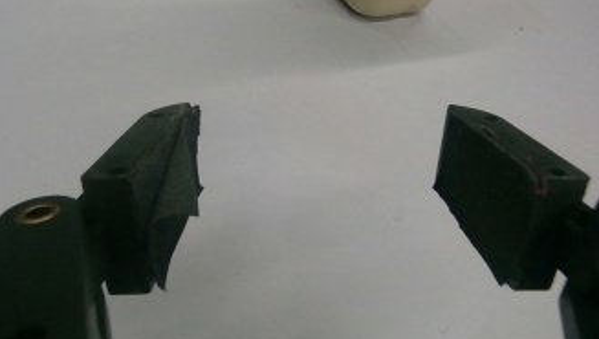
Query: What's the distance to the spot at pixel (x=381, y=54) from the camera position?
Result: about 28.3 cm
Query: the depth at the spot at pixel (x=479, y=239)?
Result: about 9.4 cm
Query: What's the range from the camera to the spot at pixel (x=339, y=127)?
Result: about 23.0 cm
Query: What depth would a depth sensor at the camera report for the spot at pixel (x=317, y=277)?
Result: about 17.4 cm
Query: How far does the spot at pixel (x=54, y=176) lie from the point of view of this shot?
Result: about 17.3 cm
